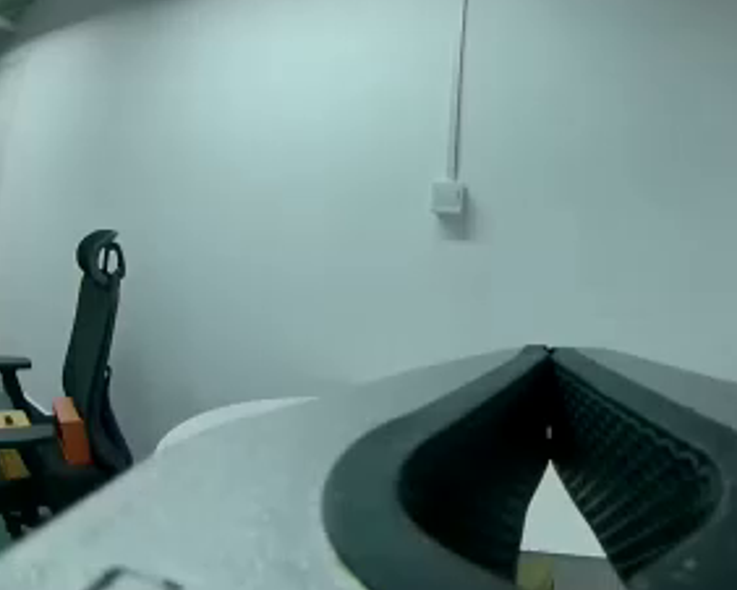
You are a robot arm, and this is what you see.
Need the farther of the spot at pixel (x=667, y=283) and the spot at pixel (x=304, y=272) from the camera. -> Farther: the spot at pixel (x=304, y=272)
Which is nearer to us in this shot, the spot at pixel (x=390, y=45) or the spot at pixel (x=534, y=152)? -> The spot at pixel (x=534, y=152) is the nearer one.
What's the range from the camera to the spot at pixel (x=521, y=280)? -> I'd estimate 104.3 cm.
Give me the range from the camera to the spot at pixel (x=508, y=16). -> 93.9 cm or so.
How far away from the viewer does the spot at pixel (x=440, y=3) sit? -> 102.8 cm.
